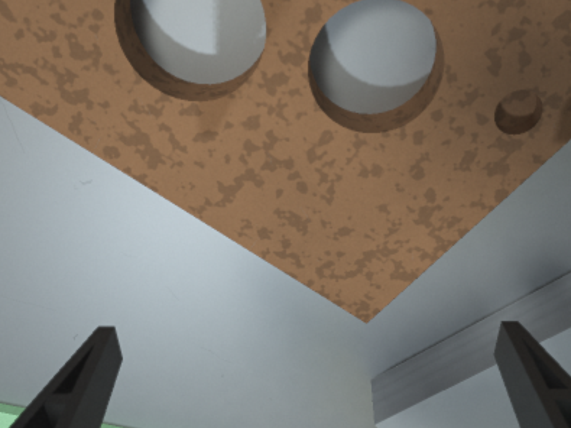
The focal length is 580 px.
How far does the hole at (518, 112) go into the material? about 0.5 cm
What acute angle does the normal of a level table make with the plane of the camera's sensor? about 59 deg
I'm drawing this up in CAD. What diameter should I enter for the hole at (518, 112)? about 1.1 cm
